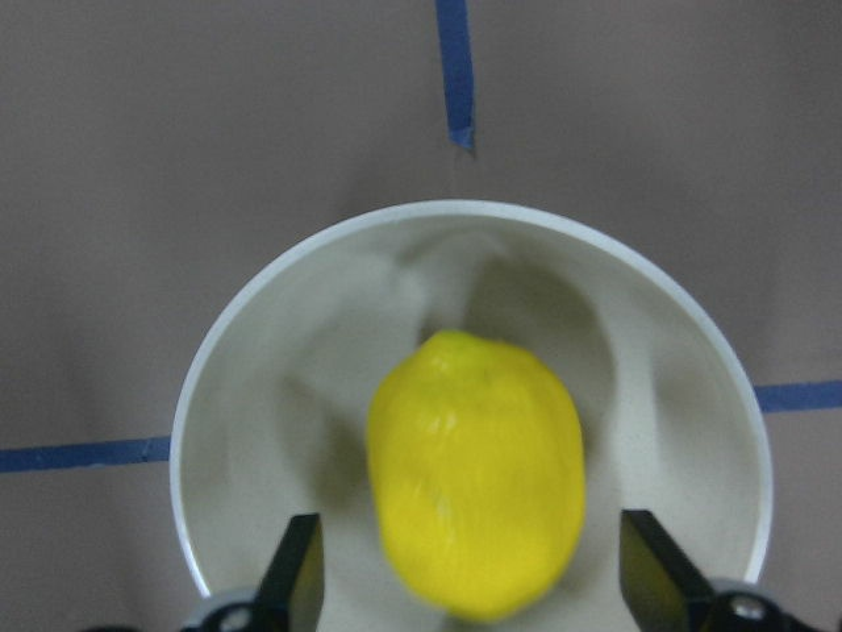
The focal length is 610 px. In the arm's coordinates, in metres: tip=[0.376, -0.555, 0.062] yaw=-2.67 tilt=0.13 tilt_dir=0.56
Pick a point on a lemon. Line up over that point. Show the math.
Lemon: at (476, 474)
Where the gripper would land: (470, 523)
Gap right in the image ≈ 0.001 m
Gap up in the image ≈ 0.014 m
Image right, in the arm's axes = (cos(yaw), sin(yaw)) = (cos(-2.67), sin(-2.67)) = (-0.891, -0.454)
Image up, in the arm's axes = (-sin(yaw), cos(yaw)) = (0.454, -0.891)
Move = gap right * image right + gap up * image up = 0.001 * (-0.891, -0.454) + 0.014 * (0.454, -0.891) = (0.005, -0.013) m
Goal = tip + move = (0.376, -0.555) + (0.005, -0.013) = (0.381, -0.568) m
Length of the move = sqrt(0.005^2 + (-0.013)^2) = 0.014 m
Already lined up (within 0.02 m)? 0.014 < 0.02, so yes
